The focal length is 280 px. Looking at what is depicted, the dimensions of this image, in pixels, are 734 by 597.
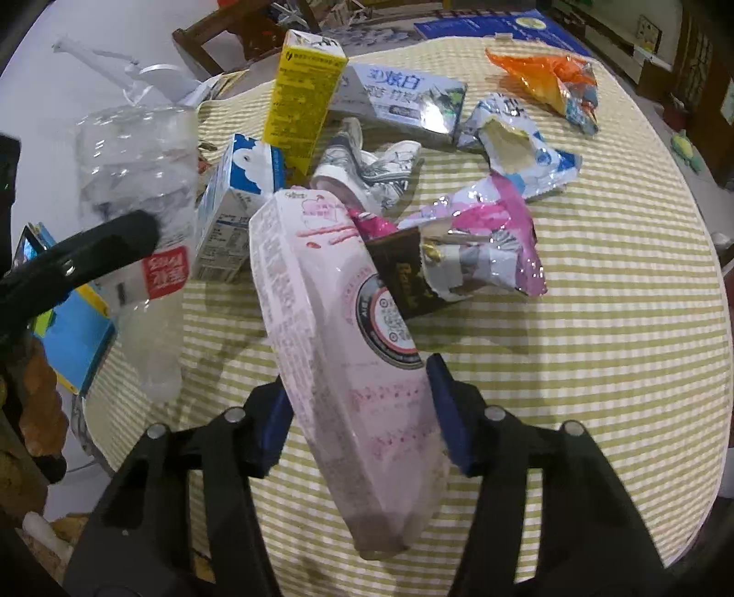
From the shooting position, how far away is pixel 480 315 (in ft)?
0.509

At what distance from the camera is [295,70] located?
0.121 m

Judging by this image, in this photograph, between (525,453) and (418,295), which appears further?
(418,295)

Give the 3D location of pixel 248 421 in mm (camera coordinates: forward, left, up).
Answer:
(73, 35, -40)

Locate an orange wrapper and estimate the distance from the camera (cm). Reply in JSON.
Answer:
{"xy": [546, 78], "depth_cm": 16.0}

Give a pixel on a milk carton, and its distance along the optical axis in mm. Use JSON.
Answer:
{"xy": [239, 202], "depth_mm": 133}

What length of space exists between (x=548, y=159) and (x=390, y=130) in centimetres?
12.8

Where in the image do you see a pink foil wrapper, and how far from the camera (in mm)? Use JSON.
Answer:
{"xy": [486, 230], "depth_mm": 121}

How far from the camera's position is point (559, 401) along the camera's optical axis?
4.84 inches

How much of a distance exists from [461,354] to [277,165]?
154 millimetres

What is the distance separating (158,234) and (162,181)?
21mm

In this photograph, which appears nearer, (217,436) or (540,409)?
(217,436)

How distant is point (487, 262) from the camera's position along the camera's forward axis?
4.53 inches

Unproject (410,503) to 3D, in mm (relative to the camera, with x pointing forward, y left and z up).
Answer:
(71, -15, -69)

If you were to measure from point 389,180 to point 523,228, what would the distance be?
0.292 ft

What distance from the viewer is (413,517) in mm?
69

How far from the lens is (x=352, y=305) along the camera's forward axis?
0.103 m

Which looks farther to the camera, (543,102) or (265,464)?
(543,102)

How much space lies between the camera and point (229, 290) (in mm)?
217

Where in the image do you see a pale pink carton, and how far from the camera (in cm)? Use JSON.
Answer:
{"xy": [340, 331], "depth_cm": 9.3}

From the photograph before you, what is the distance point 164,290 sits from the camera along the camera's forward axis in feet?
0.343
